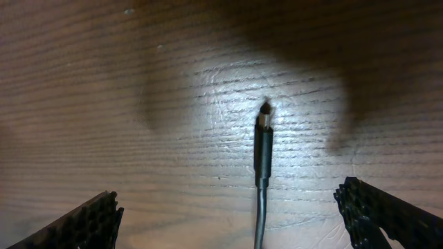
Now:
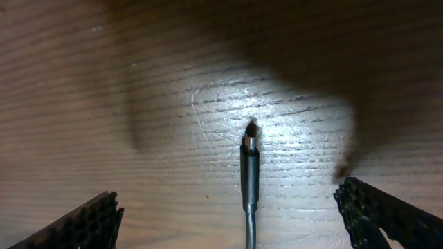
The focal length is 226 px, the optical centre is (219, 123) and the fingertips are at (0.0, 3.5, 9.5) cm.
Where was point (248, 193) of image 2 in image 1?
[261, 167]
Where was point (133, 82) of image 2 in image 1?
[158, 63]
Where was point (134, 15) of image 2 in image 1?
out of view
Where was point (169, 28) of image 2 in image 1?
[197, 11]
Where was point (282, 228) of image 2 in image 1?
[288, 210]
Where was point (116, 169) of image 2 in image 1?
[133, 150]
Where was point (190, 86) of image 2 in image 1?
[211, 66]
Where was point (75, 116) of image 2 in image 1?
[98, 96]
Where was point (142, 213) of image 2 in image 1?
[154, 196]
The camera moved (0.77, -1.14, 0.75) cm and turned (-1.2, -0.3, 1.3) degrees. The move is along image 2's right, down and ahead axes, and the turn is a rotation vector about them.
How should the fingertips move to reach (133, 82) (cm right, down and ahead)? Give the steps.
Match in image 1: (158, 63)
Lens distortion: small
Without the rotation = (158, 63) rotated by (1.2, 0.3, -1.3) degrees = (158, 59)
Disparity in x = 158 − 133 = 25 px
Pixels from centre = 158 − 219 = -61 px
Depth = (focal length × move right − pixels from centre × move ahead) / disparity = (226 × 0.77 − (-61) × 0.75) / 25 = (174.02 − (-45.75)) / 25 = 219.77 / 25 = 8.8 cm
Right of the camera = (x − centre x) × depth / focal length = (133 − 219) × 8.8 / 226 = -3.3 cm
Down from the camera = (y − centre y) × depth / focal length = (82 − 123) × 8.8 / 226 = -1.6 cm
From the fingertips = (right, down, depth) − fingertips = (-3.3, -1.6, 8.8) − (0.0, 3.5, 9.5) = (-3.3, -5.1, -0.7) cm
Between the fingers? no
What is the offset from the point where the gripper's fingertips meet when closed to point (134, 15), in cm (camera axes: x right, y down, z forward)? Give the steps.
Match in image 1: out of view, so can't triangulate
Estimated depth ≈ 7.7 cm
Right of the camera = (x − centre x) × depth / focal length = (134 − 219) × 7.7 / 226 = -2.9 cm
Down from the camera = (y − centre y) × depth / focal length = (15 − 123) × 7.7 / 226 = -3.7 cm
From the fingertips = (right, down, depth) − fingertips = (-2.9, -3.7, 7.7) − (0.0, 3.5, 9.5) = (-2.9, -7.2, -1.8) cm
Between the fingers? no
